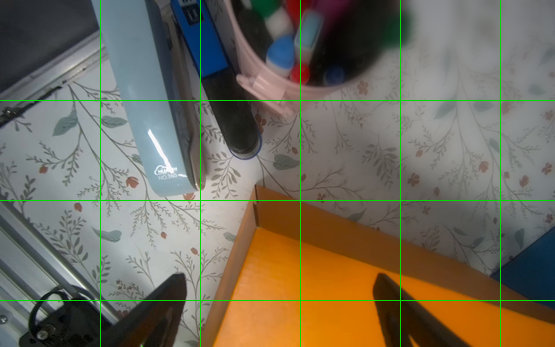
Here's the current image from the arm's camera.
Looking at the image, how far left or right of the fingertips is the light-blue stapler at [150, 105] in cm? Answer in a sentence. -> The left/right displacement of the light-blue stapler at [150, 105] relative to the tool tip is 9.3 cm to the left.
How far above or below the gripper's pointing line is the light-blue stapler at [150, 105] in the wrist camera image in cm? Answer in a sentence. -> On the wrist cam picture, the light-blue stapler at [150, 105] is away from where the fingers aim, vertically, by 6.6 cm up.
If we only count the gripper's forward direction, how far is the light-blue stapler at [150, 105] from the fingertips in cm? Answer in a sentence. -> Along the gripper's pointing direction, the light-blue stapler at [150, 105] lies ahead of the fingertips by 8.6 cm.
